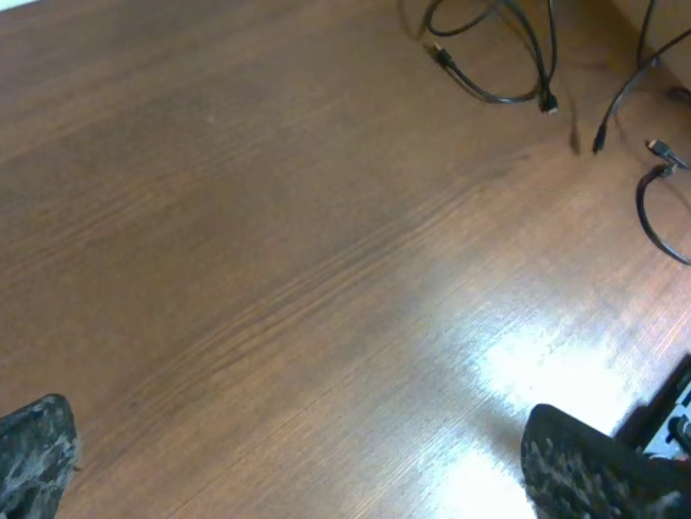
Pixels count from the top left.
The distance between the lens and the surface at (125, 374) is 381 millimetres.
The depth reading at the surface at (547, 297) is 567 millimetres.
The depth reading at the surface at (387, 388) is 463 millimetres.
